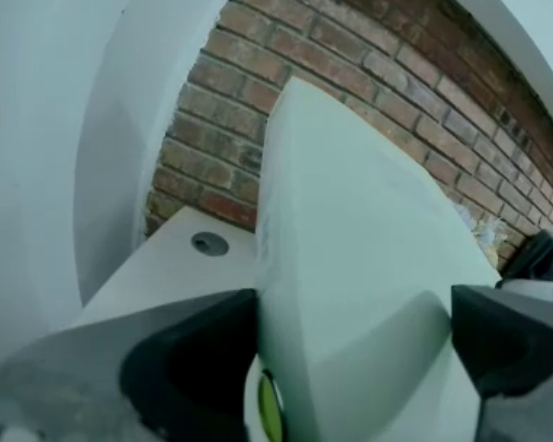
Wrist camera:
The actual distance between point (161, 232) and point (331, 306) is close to 37.9 centimetres.
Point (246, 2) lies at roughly 30.7 centimetres from the camera.
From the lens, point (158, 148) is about 43.7 centimetres away.
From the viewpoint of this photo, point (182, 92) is 39.1 centimetres away.
